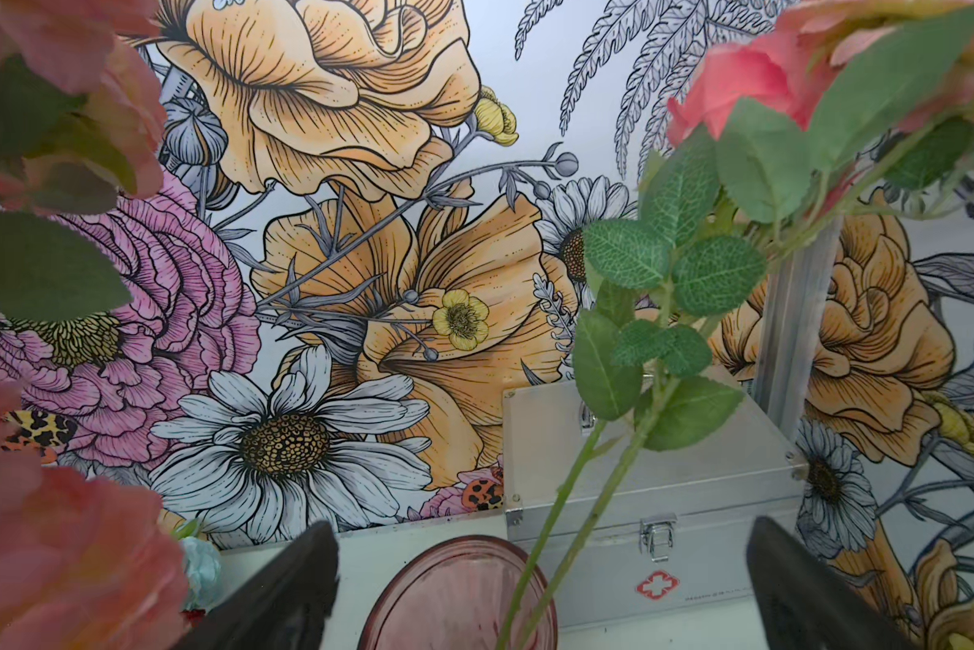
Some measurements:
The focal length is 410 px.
Say whether the arm needs to shift left or right to align with the green stem at (516, 607). For the green stem at (516, 607), it's left.
how far forward must the claw go to be level with the green stem at (516, 607) Estimated 0.060m.
vertical offset, wrist-cam image, gripper line to the green stem at (516, 607) Move 0.137m down.
